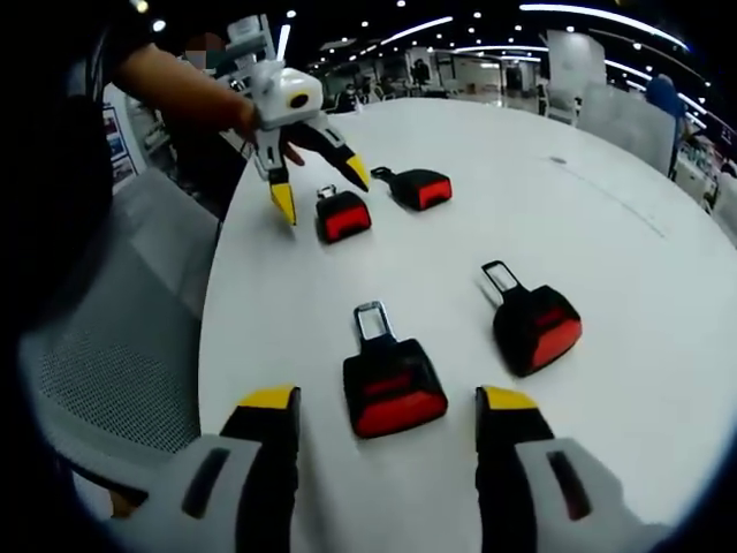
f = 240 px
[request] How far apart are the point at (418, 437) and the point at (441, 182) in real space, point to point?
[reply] Roughly 23.9 cm in a straight line.
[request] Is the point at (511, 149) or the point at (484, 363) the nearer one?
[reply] The point at (484, 363).
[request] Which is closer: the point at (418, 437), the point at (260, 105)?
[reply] The nearer one is the point at (418, 437).
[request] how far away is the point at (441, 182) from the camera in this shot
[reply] About 24.5 cm.
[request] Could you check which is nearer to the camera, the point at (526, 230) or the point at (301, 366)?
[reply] Closer: the point at (301, 366)
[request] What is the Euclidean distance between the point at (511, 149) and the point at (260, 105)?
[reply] Just about 44.3 cm.
